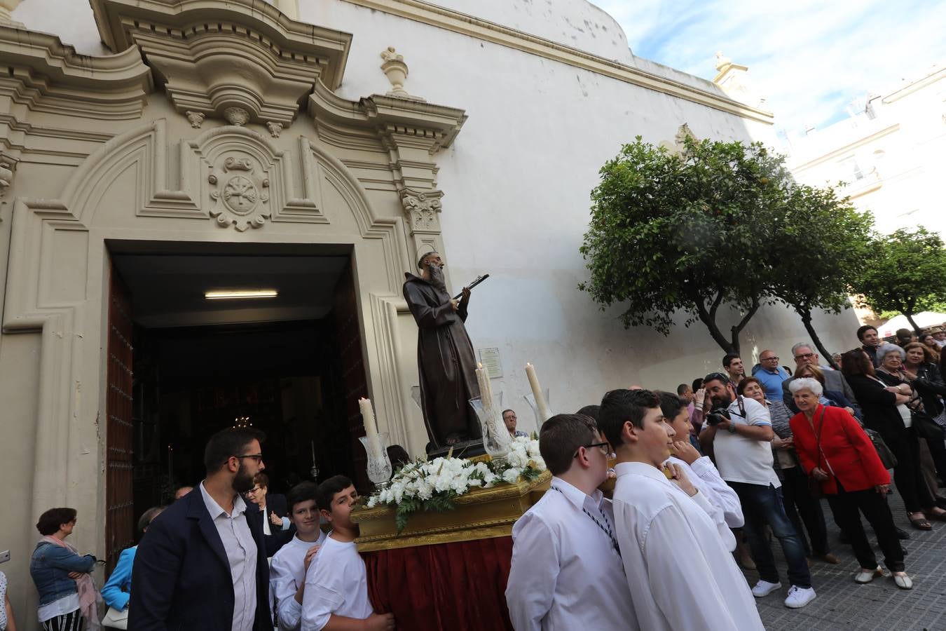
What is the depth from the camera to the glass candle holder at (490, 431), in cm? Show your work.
Edges: (479, 398), (498, 458)
Physical size parallel to the image plane: about 35.2 cm
Size in pixels = sqrt((498 - 479)^2 + (458 - 398)^2) = 63 px
Focal length: about 510 px
Depth = focal length * physical size / size in pixels = 510 * 35.2 / 63 = 285.0 cm
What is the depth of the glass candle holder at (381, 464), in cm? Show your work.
Edges: (366, 437), (375, 487)
Physical size parallel to the image plane: about 29.8 cm
Size in pixels = sqrt((375 - 366)^2 + (487 - 437)^2) = 51 px
Depth = focal length * physical size / size in pixels = 510 * 29.8 / 51 = 298.0 cm
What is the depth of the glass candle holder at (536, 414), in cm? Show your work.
Edges: (522, 395), (549, 417)
Physical size parallel to the image plane: about 21.7 cm
Size in pixels = sqrt((549 - 522)^2 + (417 - 395)^2) = 35 px
Depth = focal length * physical size / size in pixels = 510 * 21.7 / 35 = 316.2 cm
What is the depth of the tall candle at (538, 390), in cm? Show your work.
Edges: (528, 362), (546, 420)
Physical size parallel to the image plane: about 37.4 cm
Size in pixels = sqrt((546 - 528)^2 + (420 - 362)^2) = 61 px
Depth = focal length * physical size / size in pixels = 510 * 37.4 / 61 = 312.7 cm
